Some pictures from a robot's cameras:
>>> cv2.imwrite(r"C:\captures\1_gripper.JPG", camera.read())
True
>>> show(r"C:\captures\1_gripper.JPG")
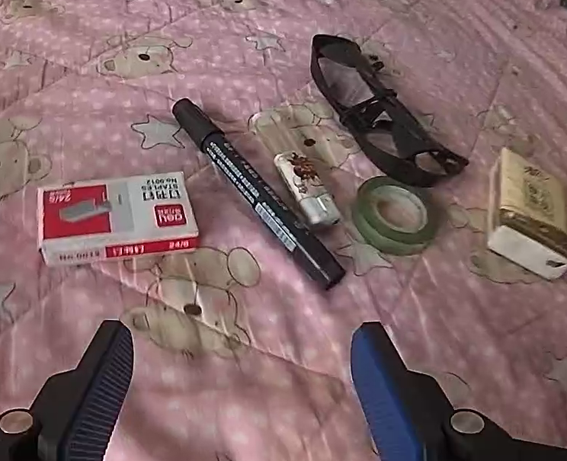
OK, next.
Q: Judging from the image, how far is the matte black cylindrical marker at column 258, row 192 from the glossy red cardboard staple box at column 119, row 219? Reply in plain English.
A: Roughly 0.070 metres in a straight line.
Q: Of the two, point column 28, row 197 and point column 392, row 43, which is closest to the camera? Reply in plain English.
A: Point column 28, row 197, by the look of it.
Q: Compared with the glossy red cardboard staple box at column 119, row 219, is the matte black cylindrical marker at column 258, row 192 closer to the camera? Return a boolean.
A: False
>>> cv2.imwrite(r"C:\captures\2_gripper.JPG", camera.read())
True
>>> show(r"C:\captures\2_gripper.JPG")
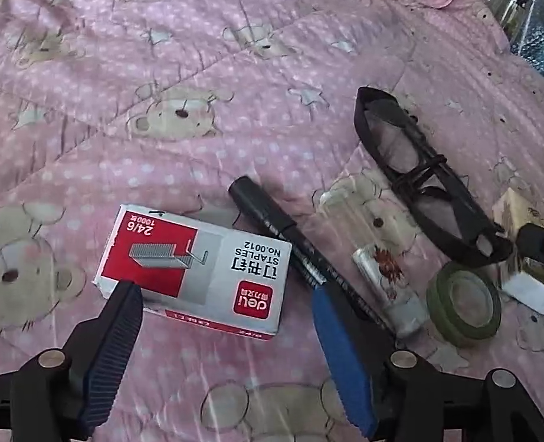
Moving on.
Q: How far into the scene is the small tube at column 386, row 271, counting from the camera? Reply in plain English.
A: About 0.162 metres from the camera.
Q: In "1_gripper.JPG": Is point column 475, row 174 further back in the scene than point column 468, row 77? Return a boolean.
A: False
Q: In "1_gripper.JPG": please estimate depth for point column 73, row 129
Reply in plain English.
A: That's 0.236 metres.
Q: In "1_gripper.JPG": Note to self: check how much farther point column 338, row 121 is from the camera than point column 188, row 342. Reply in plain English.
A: Point column 338, row 121 sits 0.109 metres further back.
